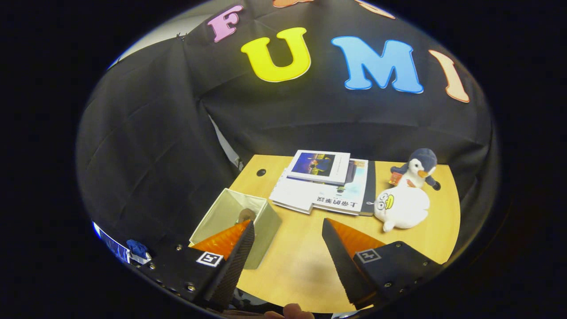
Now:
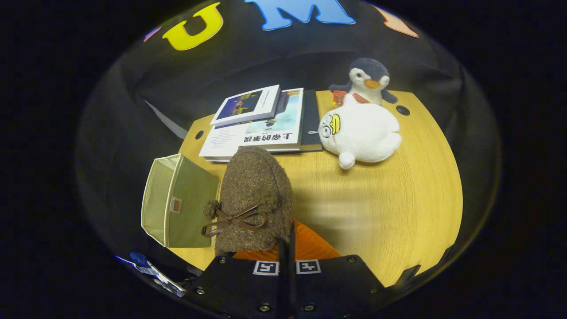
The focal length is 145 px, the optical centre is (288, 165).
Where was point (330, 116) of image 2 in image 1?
[386, 195]
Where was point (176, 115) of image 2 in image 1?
[237, 141]
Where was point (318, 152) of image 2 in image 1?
[368, 216]
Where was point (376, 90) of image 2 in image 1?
[423, 177]
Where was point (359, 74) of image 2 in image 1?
[416, 165]
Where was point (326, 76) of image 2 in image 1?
[387, 148]
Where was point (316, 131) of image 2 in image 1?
[372, 203]
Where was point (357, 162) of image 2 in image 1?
[394, 227]
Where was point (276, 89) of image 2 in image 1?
[347, 158]
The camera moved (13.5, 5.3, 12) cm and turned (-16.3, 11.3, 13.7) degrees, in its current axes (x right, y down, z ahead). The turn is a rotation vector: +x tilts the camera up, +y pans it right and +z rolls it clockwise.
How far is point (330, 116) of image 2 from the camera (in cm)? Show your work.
Match in image 1: (386, 195)
Lens distortion: too large to triangulate
Estimated depth ≈ 31.4 cm
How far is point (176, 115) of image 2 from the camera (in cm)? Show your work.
Match in image 1: (237, 141)
Lens distortion: too large to triangulate
Estimated depth ≈ 74.0 cm
